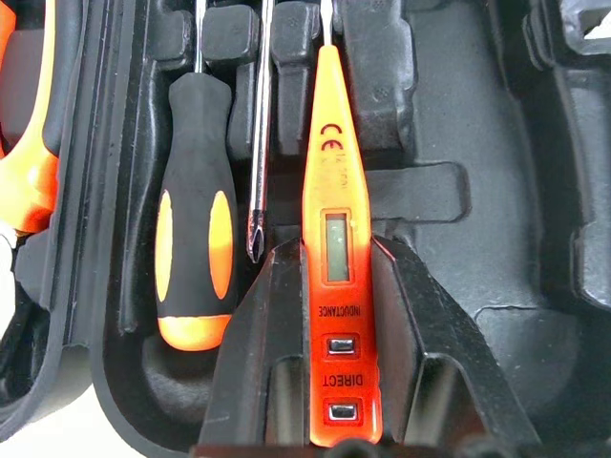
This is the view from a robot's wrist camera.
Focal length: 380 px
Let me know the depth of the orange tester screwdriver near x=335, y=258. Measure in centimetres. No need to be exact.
It's roughly 9 cm from the lens.
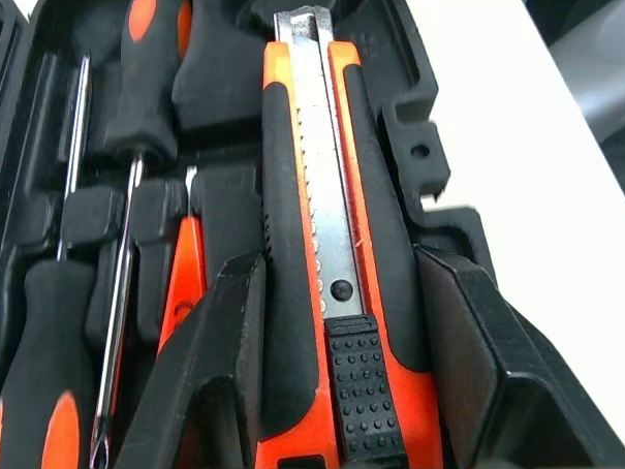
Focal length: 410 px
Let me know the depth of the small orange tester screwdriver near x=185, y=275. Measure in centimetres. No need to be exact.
It's roughly 11 cm from the lens.
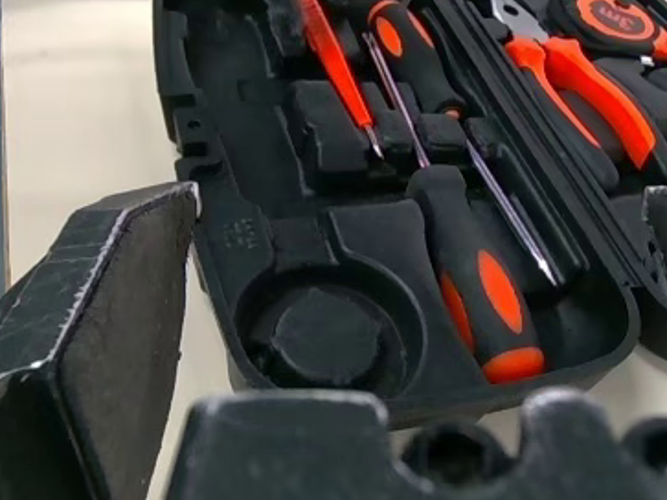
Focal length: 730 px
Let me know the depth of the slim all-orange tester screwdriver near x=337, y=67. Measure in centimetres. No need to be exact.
It's roughly 31 cm from the lens.
